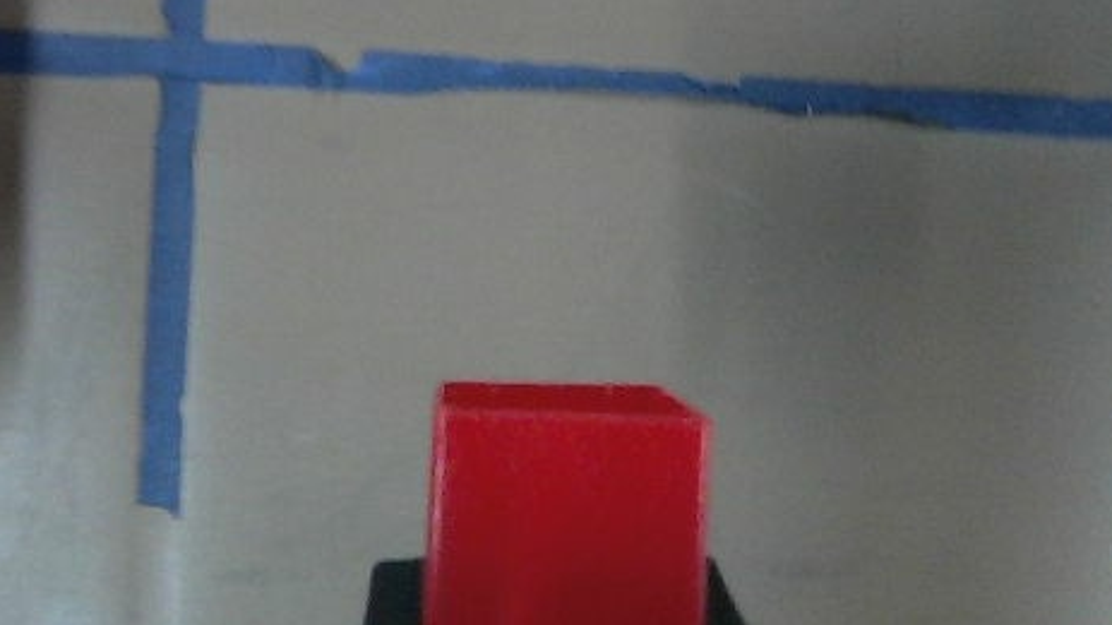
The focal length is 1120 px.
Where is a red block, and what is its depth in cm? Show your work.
Location: (565, 568)
Opposite edges: (426, 590), (705, 597)
Size in pixels = √((705 − 426)² + (597 − 590)²) = 279 px
Actual size ≈ 3.2 cm
Distance = focal length × actual size / size in pixels = 1120 × 3.2 / 279 = 12.8 cm
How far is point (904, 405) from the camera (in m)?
0.27
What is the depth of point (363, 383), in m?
0.26
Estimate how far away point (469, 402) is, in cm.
13.2
